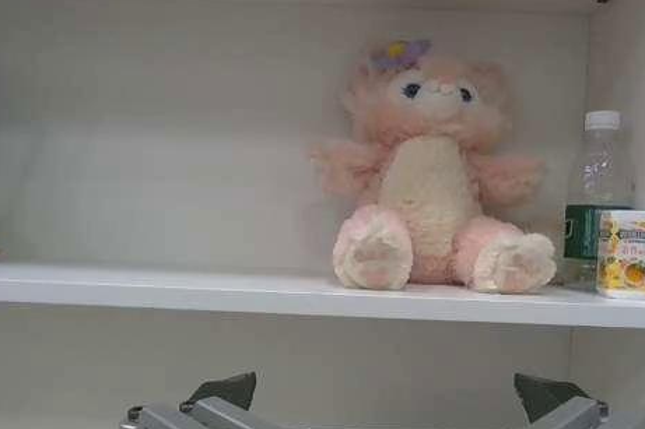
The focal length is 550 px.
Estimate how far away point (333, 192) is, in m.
0.579
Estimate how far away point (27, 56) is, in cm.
66.6
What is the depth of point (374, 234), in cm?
46.1
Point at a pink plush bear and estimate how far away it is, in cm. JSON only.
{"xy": [430, 115], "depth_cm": 56.1}
